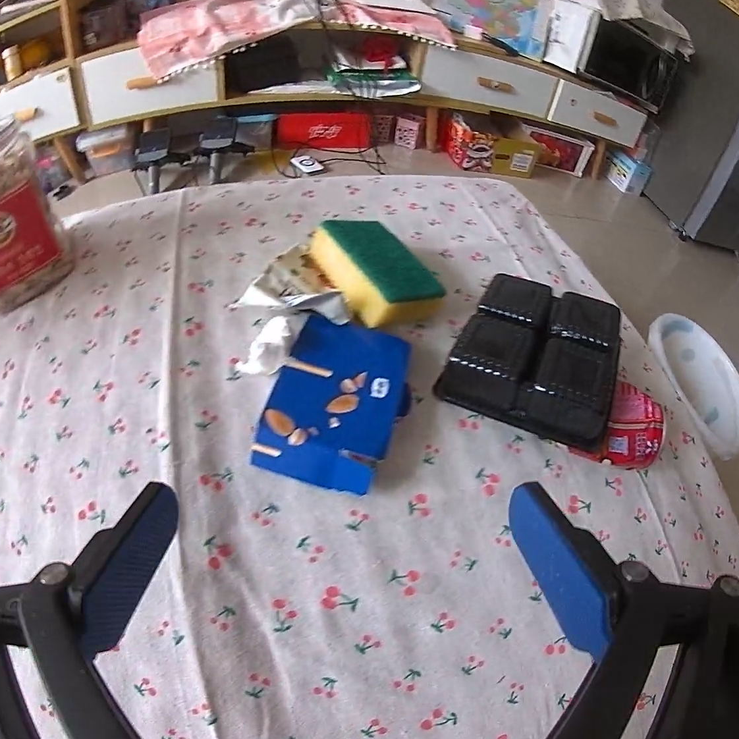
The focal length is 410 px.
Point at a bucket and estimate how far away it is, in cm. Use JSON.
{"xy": [689, 374], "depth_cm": 38.6}
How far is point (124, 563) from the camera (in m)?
0.08
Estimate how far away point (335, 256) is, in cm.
26.3
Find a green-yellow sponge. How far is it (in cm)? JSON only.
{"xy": [386, 285], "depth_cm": 24.5}
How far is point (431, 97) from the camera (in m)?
0.94
